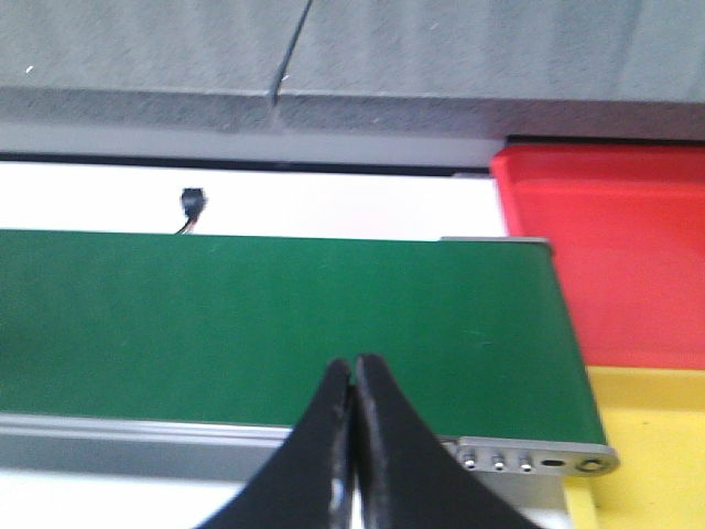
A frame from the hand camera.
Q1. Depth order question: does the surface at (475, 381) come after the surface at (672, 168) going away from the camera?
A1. No

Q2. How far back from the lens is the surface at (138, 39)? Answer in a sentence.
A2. Looking through the camera, the surface at (138, 39) is about 58.9 centimetres away.

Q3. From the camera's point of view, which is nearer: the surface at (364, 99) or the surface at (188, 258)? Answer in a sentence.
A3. Comparing the surface at (364, 99) and the surface at (188, 258), the smaller distance from the camera belongs to the surface at (188, 258).

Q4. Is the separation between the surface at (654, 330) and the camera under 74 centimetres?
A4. Yes

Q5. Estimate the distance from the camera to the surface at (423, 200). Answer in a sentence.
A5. The range from the camera to the surface at (423, 200) is 53.0 centimetres.

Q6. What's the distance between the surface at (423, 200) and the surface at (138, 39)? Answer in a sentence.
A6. Going straight from the surface at (423, 200) to the surface at (138, 39) covers 35.4 centimetres.

